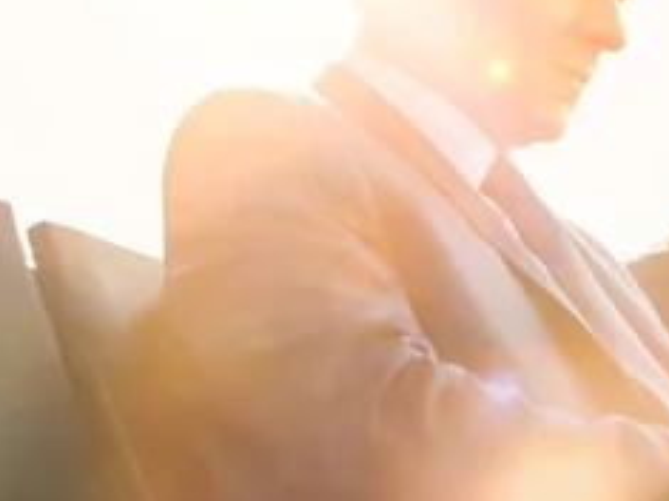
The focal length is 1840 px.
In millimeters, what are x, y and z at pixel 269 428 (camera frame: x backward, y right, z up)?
(-1335, -46, -128)

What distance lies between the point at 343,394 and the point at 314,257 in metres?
0.11

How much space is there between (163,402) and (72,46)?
1.91 m

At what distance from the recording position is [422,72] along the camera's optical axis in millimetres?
1663

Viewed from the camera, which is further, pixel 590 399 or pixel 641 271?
pixel 641 271

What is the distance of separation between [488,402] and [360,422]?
0.32ft

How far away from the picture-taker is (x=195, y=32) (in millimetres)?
3103

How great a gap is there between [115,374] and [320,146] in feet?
0.78

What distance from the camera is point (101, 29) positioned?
320 centimetres

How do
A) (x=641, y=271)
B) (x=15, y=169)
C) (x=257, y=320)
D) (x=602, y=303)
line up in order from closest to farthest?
(x=257, y=320) → (x=602, y=303) → (x=641, y=271) → (x=15, y=169)

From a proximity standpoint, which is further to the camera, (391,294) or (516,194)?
(516,194)

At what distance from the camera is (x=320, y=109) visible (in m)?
1.52

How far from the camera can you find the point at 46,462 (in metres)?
1.44

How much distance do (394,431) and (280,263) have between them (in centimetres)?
15

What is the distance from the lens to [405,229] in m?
1.47

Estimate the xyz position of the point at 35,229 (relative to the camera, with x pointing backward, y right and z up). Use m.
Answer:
(-1.49, -0.24, 0.02)

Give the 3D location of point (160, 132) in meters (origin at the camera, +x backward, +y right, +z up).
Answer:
(-3.14, -0.29, 0.20)

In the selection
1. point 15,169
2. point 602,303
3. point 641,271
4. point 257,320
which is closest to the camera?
point 257,320

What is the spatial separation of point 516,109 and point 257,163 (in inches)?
12.9

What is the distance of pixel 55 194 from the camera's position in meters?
3.23

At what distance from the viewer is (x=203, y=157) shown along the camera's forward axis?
145 centimetres

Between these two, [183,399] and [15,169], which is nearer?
[183,399]

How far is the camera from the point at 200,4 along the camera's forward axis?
309 centimetres
